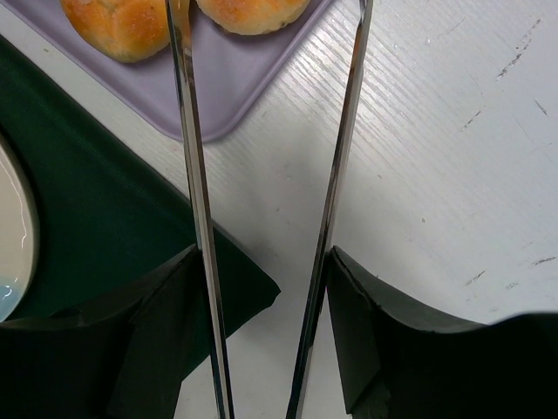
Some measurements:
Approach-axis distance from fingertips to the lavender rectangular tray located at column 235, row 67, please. About 11.2 cm
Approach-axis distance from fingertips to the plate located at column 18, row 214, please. About 5.7 cm
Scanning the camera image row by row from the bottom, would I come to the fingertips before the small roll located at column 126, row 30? Yep
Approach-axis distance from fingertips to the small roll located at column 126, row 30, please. About 9.7 cm
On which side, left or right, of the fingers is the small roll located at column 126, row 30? Left
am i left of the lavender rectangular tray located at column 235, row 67 Nope
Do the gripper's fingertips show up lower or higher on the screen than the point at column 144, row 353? Higher
